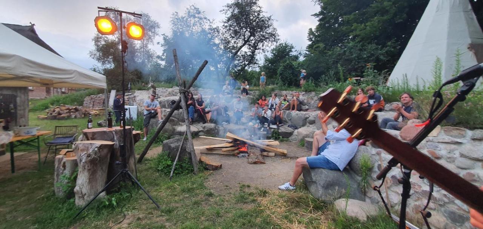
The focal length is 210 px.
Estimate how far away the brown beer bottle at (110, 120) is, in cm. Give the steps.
Edge pixels: (109, 111), (110, 127)
Real size ~ 33.4 cm
Size in pixels = sqrt((110 - 109)**2 + (127 - 111)**2) = 16 px
Depth = focal length * real size / size in pixels = 210 * 33.4 / 16 = 438.4 cm
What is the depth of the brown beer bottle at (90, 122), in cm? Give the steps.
Edge pixels: (90, 114), (89, 128)
Real size ~ 32.6 cm
Size in pixels = sqrt((90 - 89)**2 + (128 - 114)**2) = 14 px
Depth = focal length * real size / size in pixels = 210 * 32.6 / 14 = 489.0 cm
